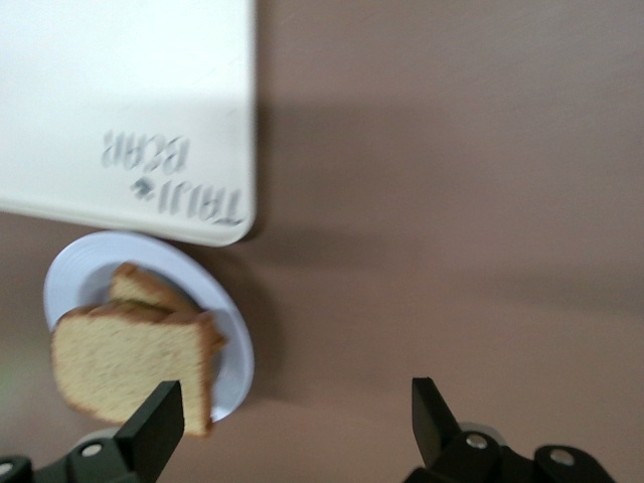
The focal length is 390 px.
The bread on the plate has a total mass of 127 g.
Prompt: The tray seen at (121, 110): does the gripper go up or down in its camera picture to point straight at it?
Response: Up

Prompt: find the forward offset of the plate seen at (226, 331) from the fingertips along the gripper's axis
Response: 17.7 centimetres

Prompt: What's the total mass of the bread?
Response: The bread's total mass is 127 g.

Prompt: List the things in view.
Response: Bread slices, a white plate, a white board or lid with lettering, a brownish surface and two black gripper fingers.

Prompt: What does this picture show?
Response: A wrist camera view of bread slices on a white plate next to a white board with printed text, with black gripper fingers at the bottom edge.

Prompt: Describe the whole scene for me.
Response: A brownish surface fills most of the view, with a white rounded-corner board or lid carrying upside-down lettering at the upper left. Below it is a round white plate holding slices of bread with brown crusts. Two black gripper fingers reach in from the bottom.

